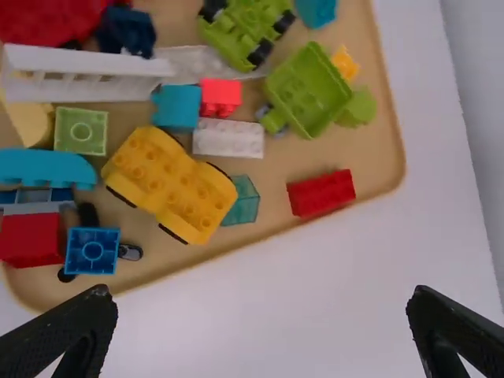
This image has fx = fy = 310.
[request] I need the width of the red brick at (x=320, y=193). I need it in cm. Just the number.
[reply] 3.6
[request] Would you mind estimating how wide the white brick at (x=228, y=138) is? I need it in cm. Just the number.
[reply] 3.2
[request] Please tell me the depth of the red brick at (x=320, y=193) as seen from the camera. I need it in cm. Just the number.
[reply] 29.1
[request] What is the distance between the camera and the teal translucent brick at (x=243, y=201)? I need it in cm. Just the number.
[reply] 26.0
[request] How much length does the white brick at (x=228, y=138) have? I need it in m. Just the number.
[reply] 0.063
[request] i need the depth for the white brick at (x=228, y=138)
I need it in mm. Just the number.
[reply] 268
